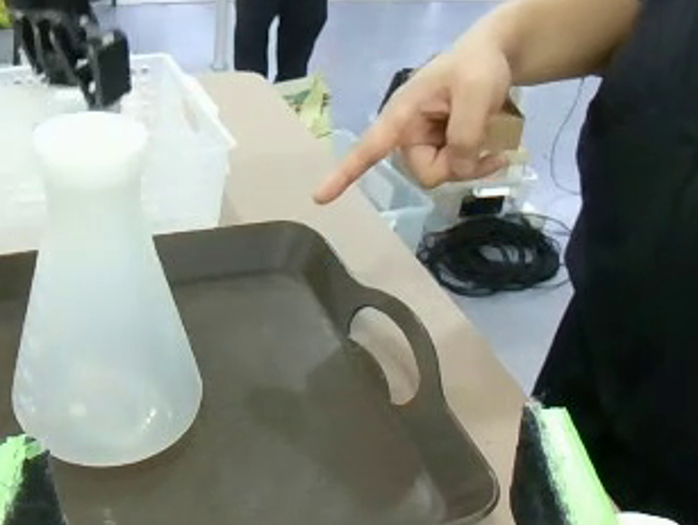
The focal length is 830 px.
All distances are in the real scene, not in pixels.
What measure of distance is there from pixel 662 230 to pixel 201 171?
1.232ft

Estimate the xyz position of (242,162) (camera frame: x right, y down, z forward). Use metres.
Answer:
(-0.106, -0.101, 0.824)

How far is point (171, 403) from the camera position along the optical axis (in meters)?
0.456

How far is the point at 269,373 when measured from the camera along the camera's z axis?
0.526m

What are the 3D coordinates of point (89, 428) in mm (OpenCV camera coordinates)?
(-141, 92, 434)

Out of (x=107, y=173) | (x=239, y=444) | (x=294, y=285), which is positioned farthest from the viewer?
(x=294, y=285)

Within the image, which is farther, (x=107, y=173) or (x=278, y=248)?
(x=278, y=248)

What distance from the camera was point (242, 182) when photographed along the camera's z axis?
78.5 cm

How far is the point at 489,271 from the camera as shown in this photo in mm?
2132

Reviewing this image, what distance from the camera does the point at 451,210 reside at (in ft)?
7.181

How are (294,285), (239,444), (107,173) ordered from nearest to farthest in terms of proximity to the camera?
(107,173) → (239,444) → (294,285)

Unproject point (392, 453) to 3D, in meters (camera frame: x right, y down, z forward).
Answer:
(0.026, 0.108, 0.462)

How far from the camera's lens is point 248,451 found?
0.462 meters

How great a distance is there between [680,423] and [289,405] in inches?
9.89

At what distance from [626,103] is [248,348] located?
0.967 ft

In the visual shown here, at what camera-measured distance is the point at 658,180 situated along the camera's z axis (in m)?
0.486

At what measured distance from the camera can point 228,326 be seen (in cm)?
57.6

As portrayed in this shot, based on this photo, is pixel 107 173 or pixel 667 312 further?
pixel 667 312

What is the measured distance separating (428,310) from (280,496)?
21.7cm

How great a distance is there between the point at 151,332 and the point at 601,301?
0.305 m

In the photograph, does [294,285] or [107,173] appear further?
[294,285]

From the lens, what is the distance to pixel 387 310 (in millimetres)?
576

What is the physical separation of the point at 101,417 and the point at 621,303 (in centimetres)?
33.6
